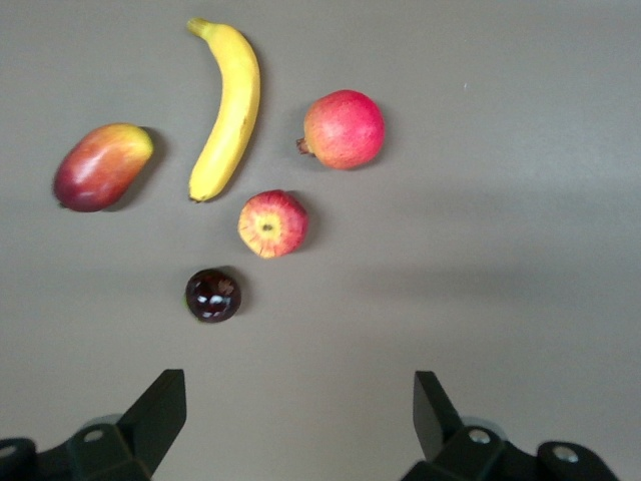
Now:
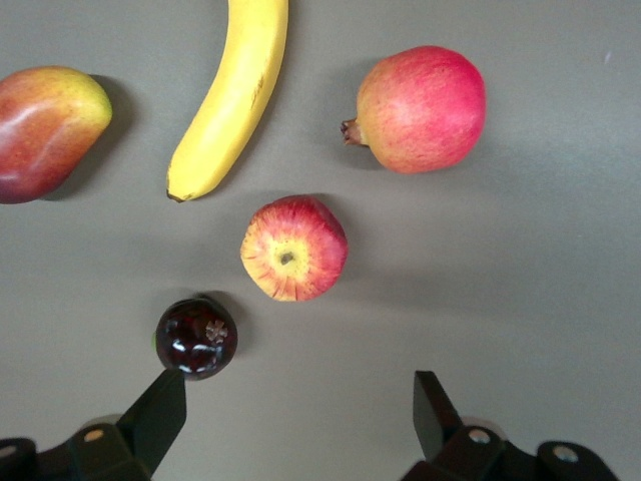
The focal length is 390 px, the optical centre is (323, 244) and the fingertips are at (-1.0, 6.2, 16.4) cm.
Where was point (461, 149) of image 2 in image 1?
[367, 149]
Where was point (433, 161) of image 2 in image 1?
[351, 158]
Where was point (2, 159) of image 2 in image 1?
[88, 181]
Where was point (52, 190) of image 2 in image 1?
[115, 201]
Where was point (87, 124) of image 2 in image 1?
[139, 156]
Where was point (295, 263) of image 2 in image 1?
[272, 230]
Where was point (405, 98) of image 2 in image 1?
[327, 121]
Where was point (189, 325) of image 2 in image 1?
[207, 283]
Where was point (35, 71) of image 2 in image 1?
[107, 126]
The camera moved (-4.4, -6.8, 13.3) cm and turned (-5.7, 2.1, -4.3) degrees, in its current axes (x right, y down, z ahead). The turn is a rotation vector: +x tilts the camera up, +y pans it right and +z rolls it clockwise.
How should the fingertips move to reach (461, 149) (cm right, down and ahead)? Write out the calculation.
Same point in image 1: (367, 149)
Lens distortion: small
Corrected for the turn = (367, 149) rotated by (5.7, -2.1, 4.3) degrees = (362, 110)
Shift in x = 362 − 461 = -99 px
Pixels from centre = 362 − 323 = 39 px
Depth = (focal length × move right − pixels from centre × move ahead) ÷ shift = (390 × (-4.4) − 39 × 13.3) ÷ (-99) = (-1716 − 518.7) ÷ (-99) = -2234.7 ÷ (-99) = 22.6 cm
Right of the camera = (x − centre x) × depth ÷ focal length = (461 − 323) × 22.6 ÷ 390 = 8.0 cm
Down from the camera = (y − centre y) × depth ÷ focal length = (149 − 244) × 22.6 ÷ 390 = -5.5 cm
From the fingertips = (right, down, depth) − fingertips = (8.0, -5.5, 22.6) − (-1.0, 6.2, 16.4) = (9.0, -11.7, 6.2) cm
Would the fingertips close on that exact spot? no
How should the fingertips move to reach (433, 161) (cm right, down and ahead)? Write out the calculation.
Same point in image 1: (351, 158)
Lens distortion: small
Corrected for the turn = (351, 158) rotated by (5.7, -2.1, 4.3) degrees = (345, 118)
Shift in x = 345 − 433 = -88 px
Pixels from centre = 345 − 323 = 22 px
Depth = (focal length × move right − pixels from centre × move ahead) ÷ shift = (390 × (-4.4) − 22 × 13.3) ÷ (-88) = (-1716 − 292.6) ÷ (-88) = -2008.6 ÷ (-88) = 22.8 cm
Right of the camera = (x − centre x) × depth ÷ focal length = (433 − 323) × 22.8 ÷ 390 = 6.4 cm
Down from the camera = (y − centre y) × depth ÷ focal length = (161 − 244) × 22.8 ÷ 390 = -4.9 cm
From the fingertips = (right, down, depth) − fingertips = (6.4, -4.9, 22.8) − (-1.0, 6.2, 16.4) = (7.4, -11.1, 6.4) cm
Would the fingertips close on that exact spot? no
